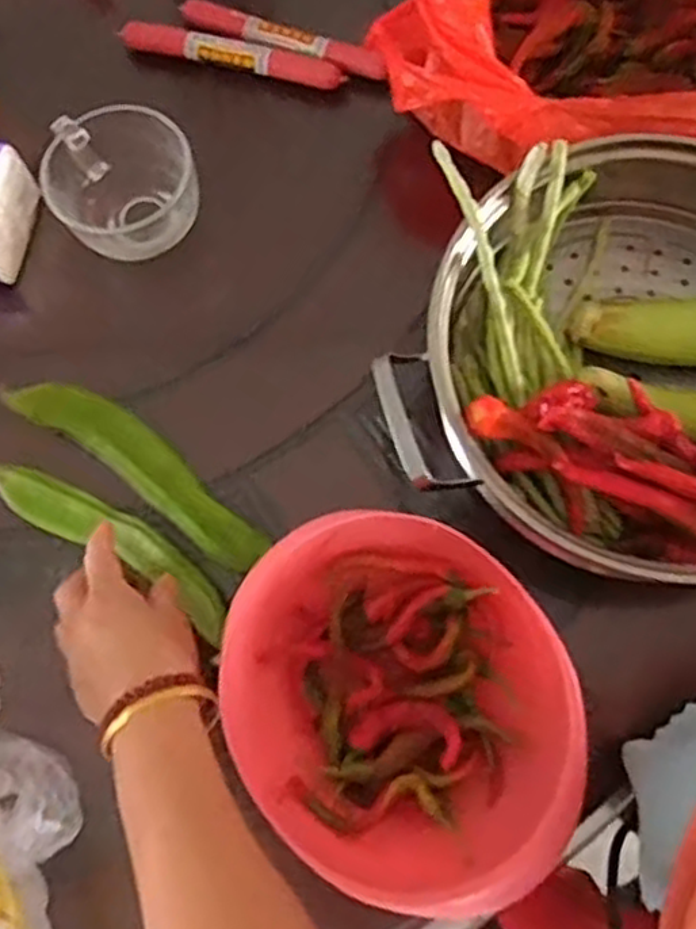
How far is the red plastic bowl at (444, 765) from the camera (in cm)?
49.1
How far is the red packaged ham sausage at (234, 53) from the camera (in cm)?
72.2
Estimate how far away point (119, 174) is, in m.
0.608
